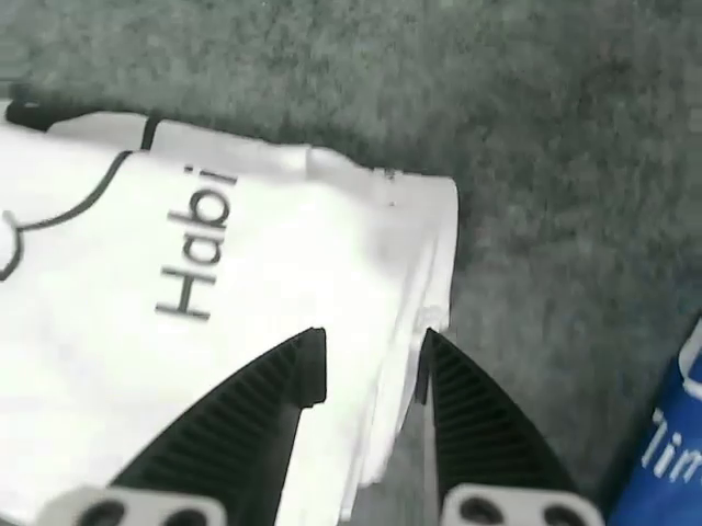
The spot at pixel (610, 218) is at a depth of 19.1 cm.
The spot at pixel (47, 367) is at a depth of 18.8 cm.
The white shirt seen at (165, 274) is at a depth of 17.2 cm.
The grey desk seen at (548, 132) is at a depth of 18.4 cm.
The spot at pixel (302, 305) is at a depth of 17.9 cm.
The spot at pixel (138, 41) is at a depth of 17.6 cm.
